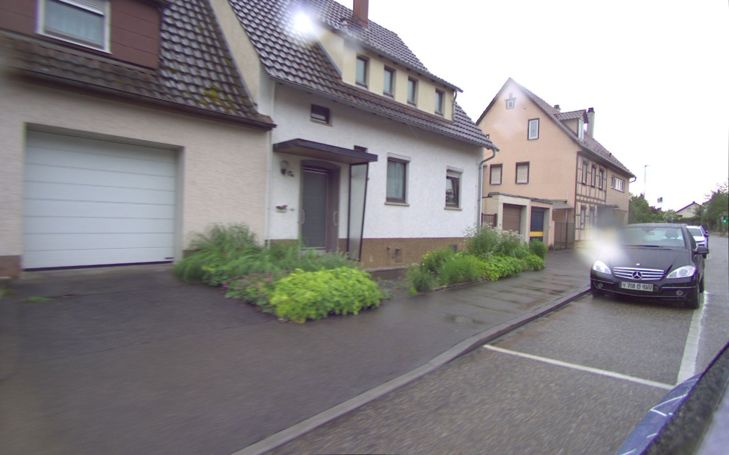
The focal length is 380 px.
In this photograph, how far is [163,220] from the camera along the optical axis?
7268 mm

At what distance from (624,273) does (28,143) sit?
10792 mm

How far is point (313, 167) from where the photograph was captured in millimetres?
9253

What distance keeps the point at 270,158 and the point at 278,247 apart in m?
2.15

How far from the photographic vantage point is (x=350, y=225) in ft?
32.2

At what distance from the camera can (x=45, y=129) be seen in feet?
19.7

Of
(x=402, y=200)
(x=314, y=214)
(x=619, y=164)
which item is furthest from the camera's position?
(x=619, y=164)

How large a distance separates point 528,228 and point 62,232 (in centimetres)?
1759

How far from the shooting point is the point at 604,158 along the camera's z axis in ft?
82.8

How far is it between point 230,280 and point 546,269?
9.71 m

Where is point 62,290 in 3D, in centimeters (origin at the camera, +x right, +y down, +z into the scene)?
(-418, 91, 529)

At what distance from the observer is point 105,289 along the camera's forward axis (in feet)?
17.8

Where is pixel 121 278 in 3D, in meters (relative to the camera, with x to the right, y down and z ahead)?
(-3.77, 0.84, 5.97)

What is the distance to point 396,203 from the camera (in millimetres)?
11142

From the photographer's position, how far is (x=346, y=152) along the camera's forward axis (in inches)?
332

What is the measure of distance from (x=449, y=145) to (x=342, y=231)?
5.43 metres

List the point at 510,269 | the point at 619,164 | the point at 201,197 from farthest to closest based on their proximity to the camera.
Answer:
the point at 619,164 → the point at 510,269 → the point at 201,197

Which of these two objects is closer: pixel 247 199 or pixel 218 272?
pixel 218 272

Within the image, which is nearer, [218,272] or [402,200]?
[218,272]

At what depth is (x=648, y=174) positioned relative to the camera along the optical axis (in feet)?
140

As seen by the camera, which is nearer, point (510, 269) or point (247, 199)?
point (247, 199)

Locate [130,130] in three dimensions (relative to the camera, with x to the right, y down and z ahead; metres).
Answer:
(-3.91, -1.52, 6.43)

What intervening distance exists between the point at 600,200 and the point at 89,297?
29194mm
